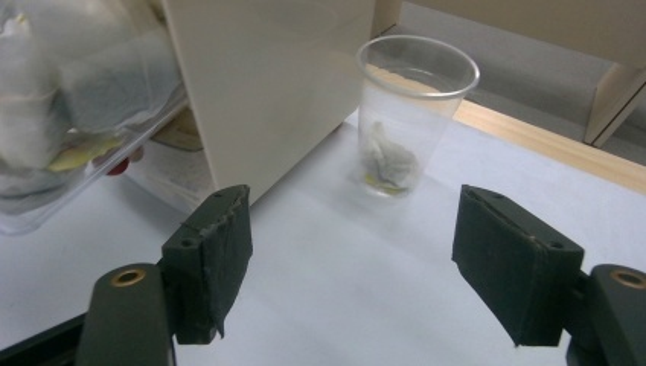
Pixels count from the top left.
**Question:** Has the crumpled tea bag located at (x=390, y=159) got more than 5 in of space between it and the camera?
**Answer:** yes

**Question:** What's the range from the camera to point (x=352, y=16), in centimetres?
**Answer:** About 20.8 cm.

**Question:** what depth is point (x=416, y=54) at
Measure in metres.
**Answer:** Close to 0.216 m.

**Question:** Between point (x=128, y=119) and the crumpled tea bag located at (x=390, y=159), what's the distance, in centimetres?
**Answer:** My estimate is 15.0 cm.

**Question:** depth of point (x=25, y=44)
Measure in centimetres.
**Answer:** That's 8.9 cm.

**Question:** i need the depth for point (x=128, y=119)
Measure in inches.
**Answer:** 4.6 in or so.

